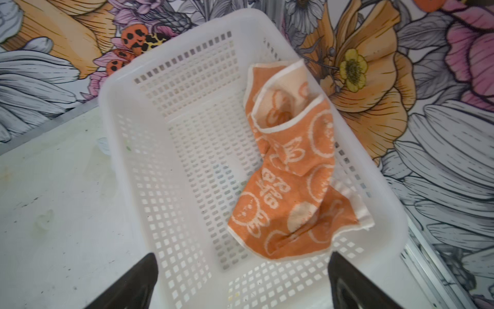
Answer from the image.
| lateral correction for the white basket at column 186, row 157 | left |
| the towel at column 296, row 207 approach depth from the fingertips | 13.5 centimetres |
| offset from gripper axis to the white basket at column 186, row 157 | left: 10.1 centimetres, then down: 4.7 centimetres |
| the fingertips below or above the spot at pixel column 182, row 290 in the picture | above |
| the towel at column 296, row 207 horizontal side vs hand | right |
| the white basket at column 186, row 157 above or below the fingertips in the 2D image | above |
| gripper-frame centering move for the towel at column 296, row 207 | right: 8.0 centimetres, then down: 7.9 centimetres |
